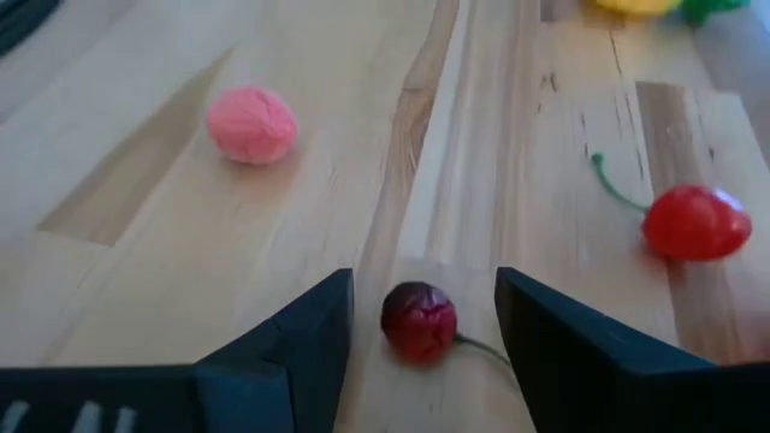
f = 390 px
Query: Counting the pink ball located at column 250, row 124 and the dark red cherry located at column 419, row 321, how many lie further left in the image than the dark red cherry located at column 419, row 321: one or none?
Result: one
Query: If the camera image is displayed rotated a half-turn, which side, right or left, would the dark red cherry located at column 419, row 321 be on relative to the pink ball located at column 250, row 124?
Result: left
